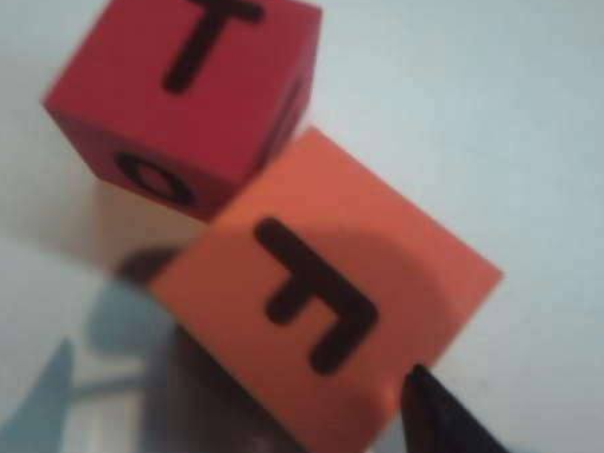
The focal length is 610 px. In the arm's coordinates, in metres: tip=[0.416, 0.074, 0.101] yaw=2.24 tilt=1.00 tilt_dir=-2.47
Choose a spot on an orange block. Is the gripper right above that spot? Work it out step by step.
Orange block: pixel (321, 286)
Spot straight below the gripper: (206, 410)
Error right in the picture ≈ 0.025 m
Error up in the picture ≈ 0.020 m
Picture right, in the arm's axes = (cos(yaw), sin(yaw)) = (cos(2.24), sin(2.24)) = (-0.620, 0.784)
Picture up, in the arm's axes = (-sin(yaw), cos(yaw)) = (-0.784, -0.620)
Move = error right × picture right + error up × picture up = 0.025 × (-0.620, 0.784) + 0.020 × (-0.784, -0.620) = (-0.031, 0.007) m
New position = tip + move = (0.416, 0.074) + (-0.031, 0.007) = (0.385, 0.081) m
Length of the move = √((-0.031)² + 0.007²) = 0.032 m
Lined up (within 0.02 m)? 0.032 ≥ 0.02, so no
